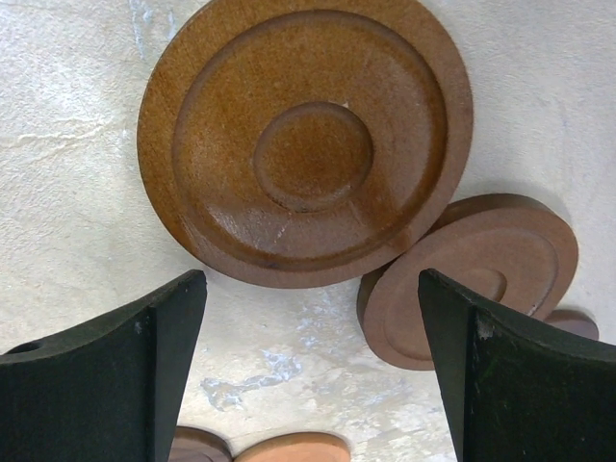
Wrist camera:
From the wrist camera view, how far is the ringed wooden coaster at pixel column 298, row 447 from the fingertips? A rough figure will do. Approximately 160 mm.
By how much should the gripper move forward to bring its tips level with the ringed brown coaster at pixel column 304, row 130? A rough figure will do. The ringed brown coaster at pixel column 304, row 130: 21 mm.
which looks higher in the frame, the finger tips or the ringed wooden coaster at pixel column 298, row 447 In the frame, the finger tips appear higher than the ringed wooden coaster at pixel column 298, row 447.
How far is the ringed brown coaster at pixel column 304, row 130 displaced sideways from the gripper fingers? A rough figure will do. That's 2 mm left.
